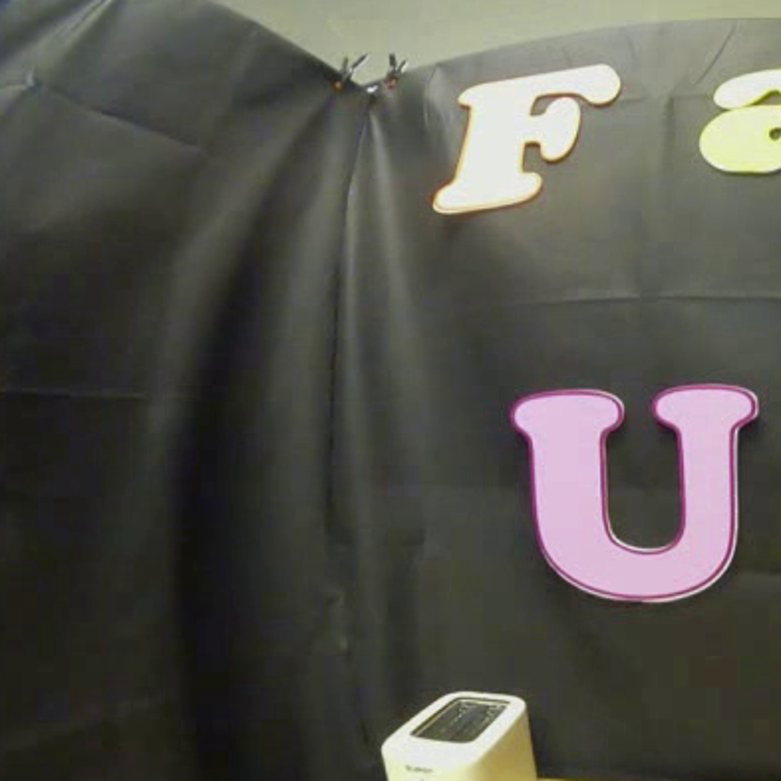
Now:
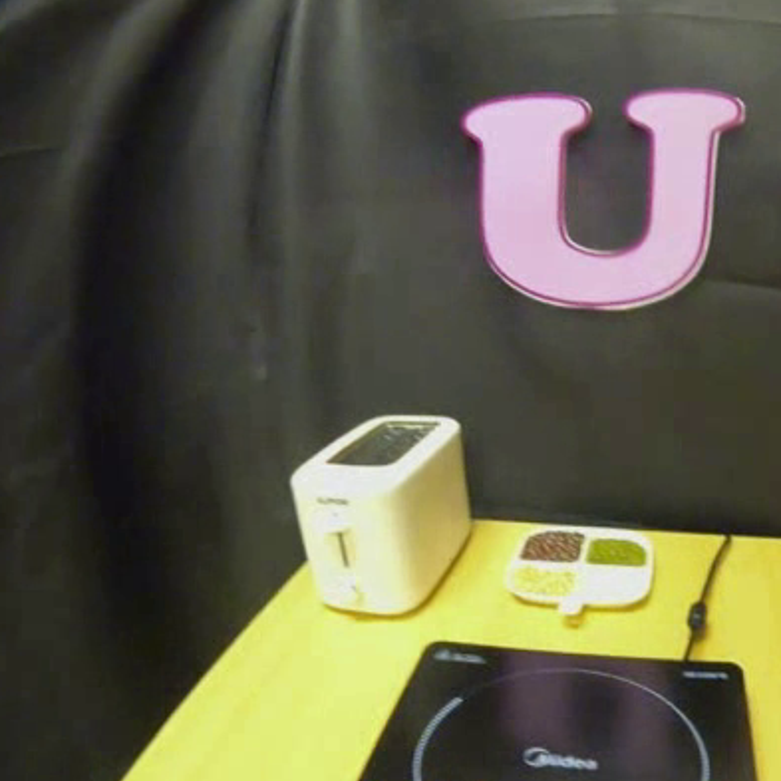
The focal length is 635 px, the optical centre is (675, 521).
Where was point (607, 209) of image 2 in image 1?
[644, 505]
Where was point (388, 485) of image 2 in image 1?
[468, 759]
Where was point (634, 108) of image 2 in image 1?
[661, 407]
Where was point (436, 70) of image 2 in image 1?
[481, 351]
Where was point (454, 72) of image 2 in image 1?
[497, 358]
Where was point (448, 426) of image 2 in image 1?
[516, 705]
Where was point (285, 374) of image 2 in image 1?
[366, 648]
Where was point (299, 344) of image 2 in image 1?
[375, 613]
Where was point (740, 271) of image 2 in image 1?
[765, 562]
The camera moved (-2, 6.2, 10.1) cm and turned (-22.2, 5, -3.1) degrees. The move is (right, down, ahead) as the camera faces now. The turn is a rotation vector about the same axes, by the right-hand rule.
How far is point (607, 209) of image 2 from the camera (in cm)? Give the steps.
Match in image 1: (644, 505)
Lens distortion: too large to triangulate
Depth by eye ~ 59.7 cm
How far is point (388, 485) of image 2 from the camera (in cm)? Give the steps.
Match in image 1: (468, 759)
Lens distortion: too large to triangulate
Depth by eye ~ 54.6 cm
